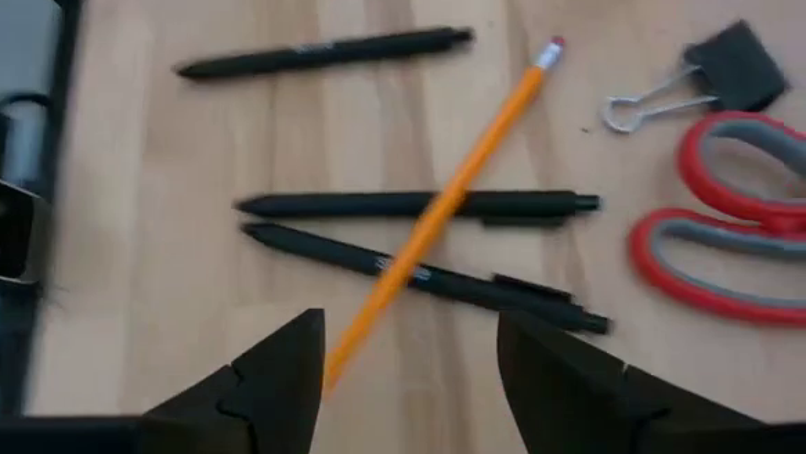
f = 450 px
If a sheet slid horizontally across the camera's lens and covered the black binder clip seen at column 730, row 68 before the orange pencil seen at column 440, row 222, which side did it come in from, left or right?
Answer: Right
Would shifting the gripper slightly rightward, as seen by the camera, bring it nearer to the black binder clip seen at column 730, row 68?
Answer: Yes
